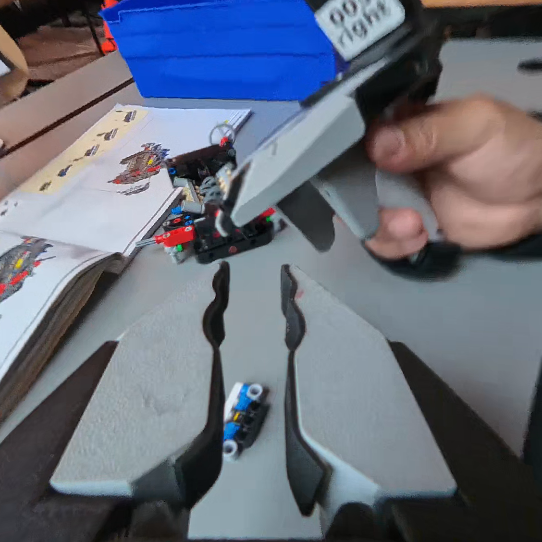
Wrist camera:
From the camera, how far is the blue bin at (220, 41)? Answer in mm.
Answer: The camera is 455 millimeters from the blue bin at (220, 41).
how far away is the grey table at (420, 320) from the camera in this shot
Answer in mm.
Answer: 229 millimeters, roughly.
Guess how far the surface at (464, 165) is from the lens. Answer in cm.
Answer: Estimated at 19.8 centimeters.
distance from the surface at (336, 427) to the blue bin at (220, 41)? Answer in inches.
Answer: 18.9 inches or so.
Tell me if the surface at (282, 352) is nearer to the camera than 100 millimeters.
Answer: Nope
